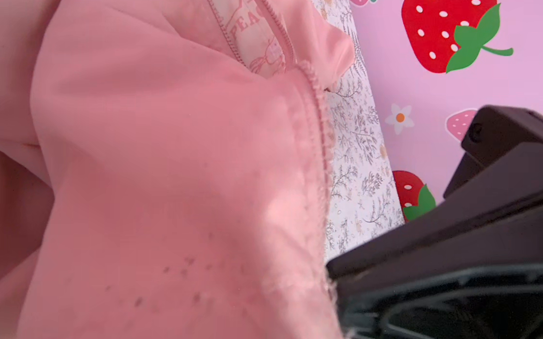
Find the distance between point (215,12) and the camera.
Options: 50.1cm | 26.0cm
26.0cm
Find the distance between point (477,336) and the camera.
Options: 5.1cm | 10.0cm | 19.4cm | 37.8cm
10.0cm
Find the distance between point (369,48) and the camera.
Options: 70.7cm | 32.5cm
70.7cm
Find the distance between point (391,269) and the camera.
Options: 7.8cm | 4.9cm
7.8cm
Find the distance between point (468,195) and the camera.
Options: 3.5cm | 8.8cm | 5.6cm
8.8cm
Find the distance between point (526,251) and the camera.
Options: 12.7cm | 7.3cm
7.3cm
